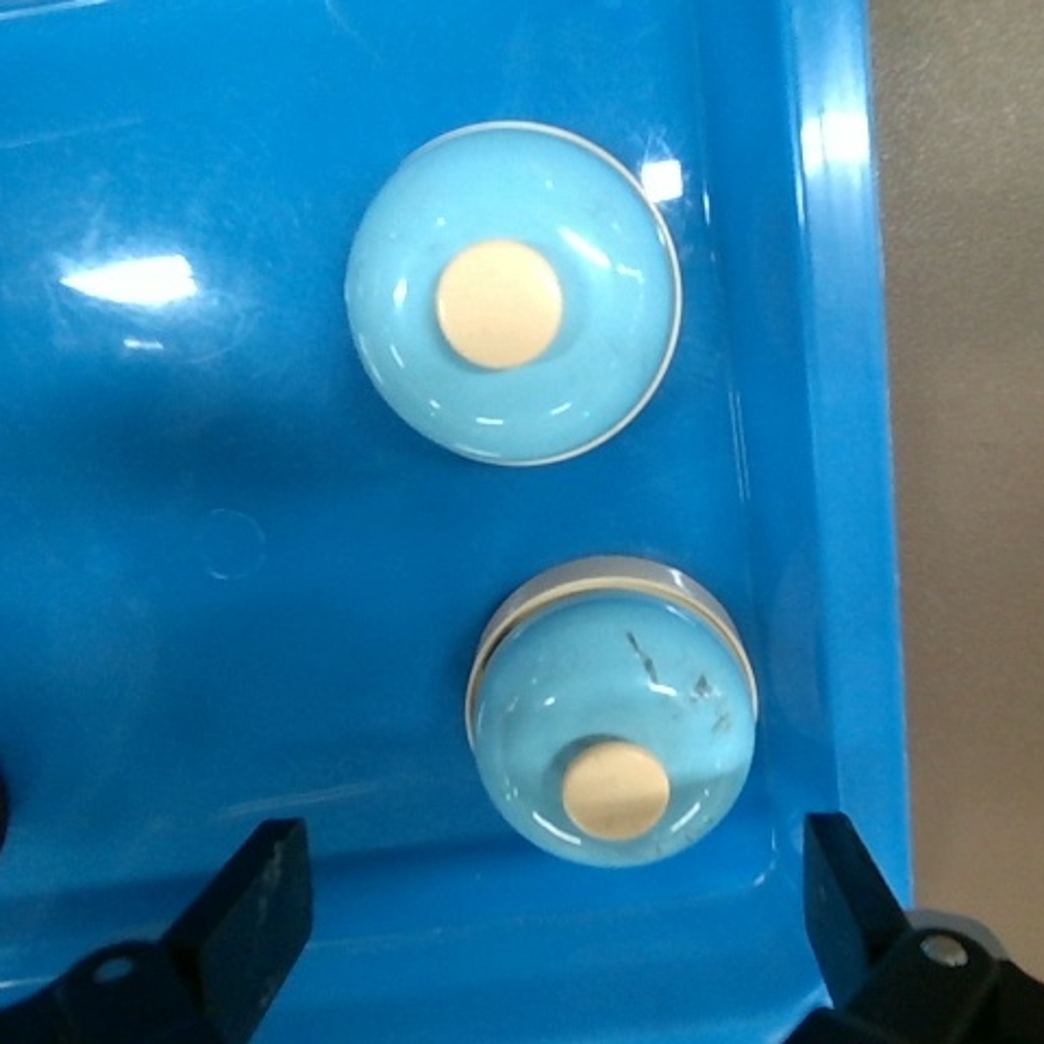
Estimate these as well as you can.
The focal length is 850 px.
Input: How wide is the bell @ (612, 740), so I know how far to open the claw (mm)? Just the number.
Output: 58
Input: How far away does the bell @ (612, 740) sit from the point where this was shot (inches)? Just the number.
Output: 6.1
